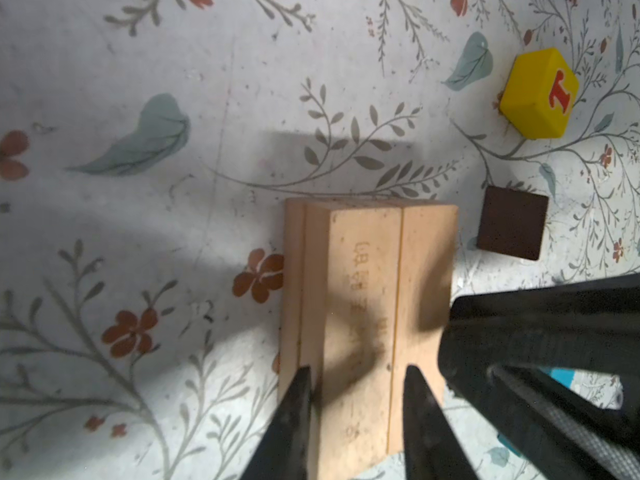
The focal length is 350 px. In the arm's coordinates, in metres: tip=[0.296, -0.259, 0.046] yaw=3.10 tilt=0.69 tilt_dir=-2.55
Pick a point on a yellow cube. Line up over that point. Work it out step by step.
Yellow cube: at (541, 90)
Spot straight below the gripper: (346, 382)
Offset right in the image ≈ 0.106 m
Offset up in the image ≈ 0.087 m
Image right, in the arm's axes = (cos(yaw), sin(yaw)) = (cos(3.10), sin(3.10)) = (-0.999, 0.042)
Image up, in the arm's axes = (-sin(yaw), cos(yaw)) = (-0.042, -0.999)
Move = offset right · image right + offset up · image up = 0.106 · (-0.999, 0.042) + 0.087 · (-0.042, -0.999) = (-0.110, -0.082) m
Goal = tip + move = (0.296, -0.259) + (-0.110, -0.082) = (0.186, -0.341) m
Length of the move = √((-0.110)² + (-0.082)²) = 0.137 m
Lined up to begin with (within 0.02 m)? 0.137 ≥ 0.02, so no
